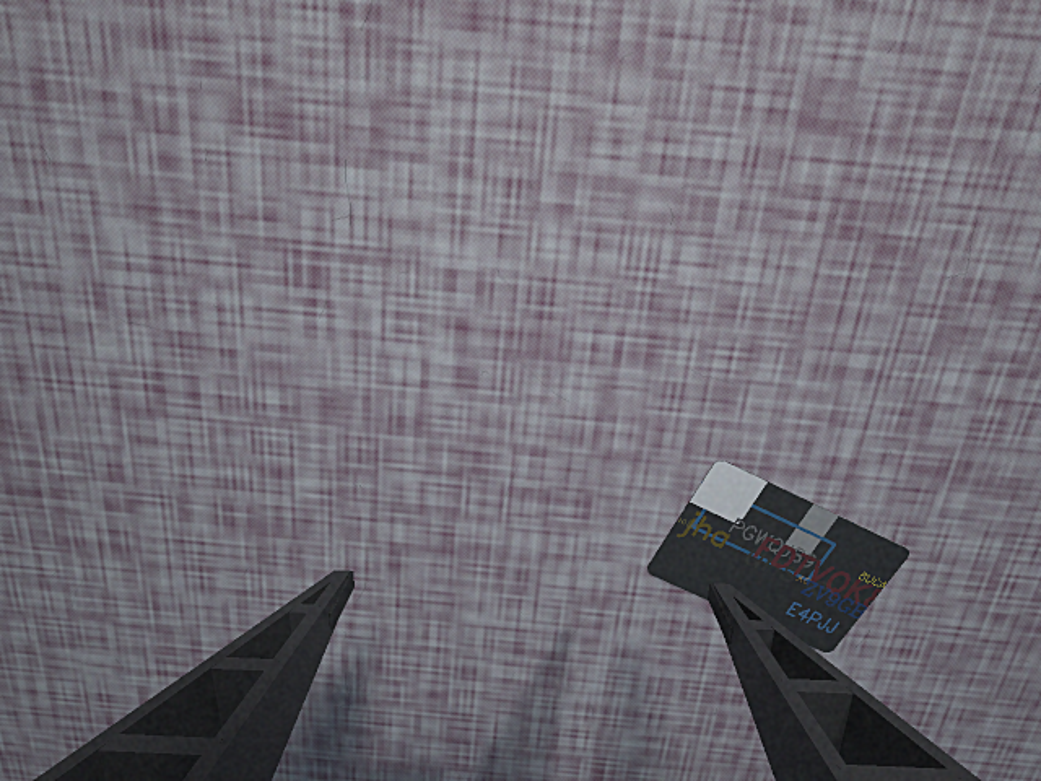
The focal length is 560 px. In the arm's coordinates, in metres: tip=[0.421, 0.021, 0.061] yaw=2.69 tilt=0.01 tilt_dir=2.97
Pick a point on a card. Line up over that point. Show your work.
Card: pixel (778, 555)
Going straight down, the gripper lands at: (532, 464)
Gap right in the image ≈ 0.095 m
Gap up in the image ≈ -0.035 m
Image right, in the arm's axes = (cos(yaw), sin(yaw)) = (cos(2.69), sin(2.69)) = (-0.900, 0.436)
Image up, in the arm's axes = (-sin(yaw), cos(yaw)) = (-0.436, -0.900)
Move = gap right · image right + gap up · image up = 0.095 · (-0.900, 0.436) + (-0.035) · (-0.436, -0.900) = (-0.070, 0.073) m
Goal = tip + move = (0.421, 0.021) + (-0.070, 0.073) = (0.351, 0.094) m
Distance to move = √((-0.070)² + 0.073²) = 0.101 m
Lined up before moving (within 0.02 m)? 0.101 ≥ 0.02, so no
